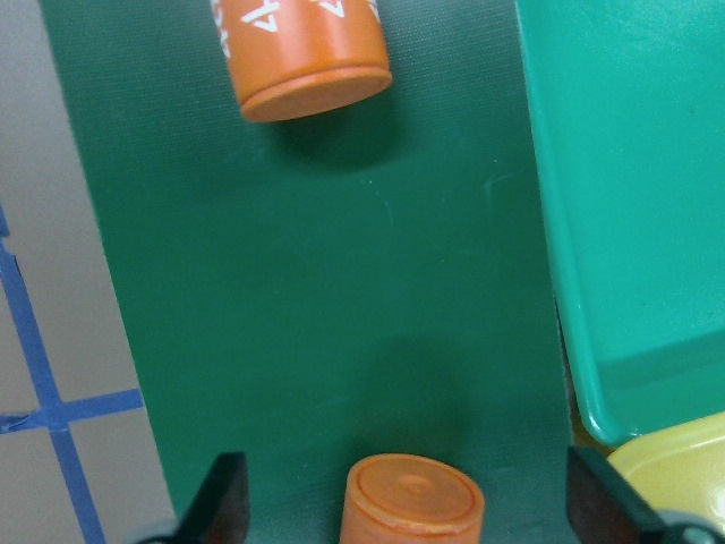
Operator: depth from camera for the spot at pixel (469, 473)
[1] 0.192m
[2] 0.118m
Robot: 1
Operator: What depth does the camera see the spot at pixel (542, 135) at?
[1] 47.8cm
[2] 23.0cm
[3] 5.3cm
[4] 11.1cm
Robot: 2
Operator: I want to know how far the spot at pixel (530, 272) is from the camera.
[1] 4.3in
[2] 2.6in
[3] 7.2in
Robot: 3
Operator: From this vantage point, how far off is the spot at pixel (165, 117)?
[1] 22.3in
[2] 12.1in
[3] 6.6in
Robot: 3
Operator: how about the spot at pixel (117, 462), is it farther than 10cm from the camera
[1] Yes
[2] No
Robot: 1
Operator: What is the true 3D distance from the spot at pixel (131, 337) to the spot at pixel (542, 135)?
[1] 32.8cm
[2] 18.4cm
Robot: 2
